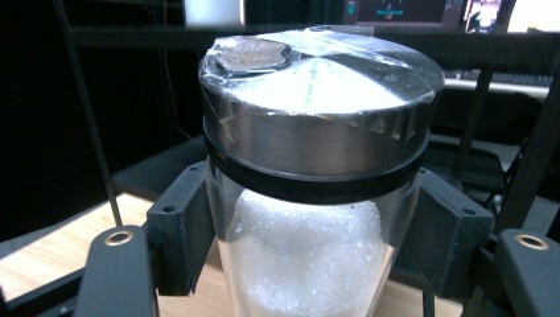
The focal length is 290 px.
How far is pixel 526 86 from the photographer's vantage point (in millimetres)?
1304

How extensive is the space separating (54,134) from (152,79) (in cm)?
53.7

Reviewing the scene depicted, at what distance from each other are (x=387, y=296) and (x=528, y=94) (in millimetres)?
1294

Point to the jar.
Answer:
(317,198)

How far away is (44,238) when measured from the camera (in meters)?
0.47

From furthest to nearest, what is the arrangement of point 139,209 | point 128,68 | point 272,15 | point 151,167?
point 272,15
point 128,68
point 139,209
point 151,167

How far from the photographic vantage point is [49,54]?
3.746ft

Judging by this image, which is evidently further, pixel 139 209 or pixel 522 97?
pixel 522 97

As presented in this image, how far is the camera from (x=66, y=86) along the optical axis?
3.990ft

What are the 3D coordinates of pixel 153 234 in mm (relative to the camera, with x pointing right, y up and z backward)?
(-31, -19, -70)

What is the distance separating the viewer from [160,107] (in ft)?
5.33

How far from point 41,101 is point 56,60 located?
178 mm

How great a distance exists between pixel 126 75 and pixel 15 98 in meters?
0.46

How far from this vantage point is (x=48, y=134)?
3.892 ft

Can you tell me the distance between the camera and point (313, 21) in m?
2.20

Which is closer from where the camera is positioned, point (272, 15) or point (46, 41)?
point (46, 41)

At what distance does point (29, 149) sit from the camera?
44.97 inches

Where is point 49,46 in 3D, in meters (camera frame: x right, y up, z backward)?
(-0.918, 0.445, -1.137)
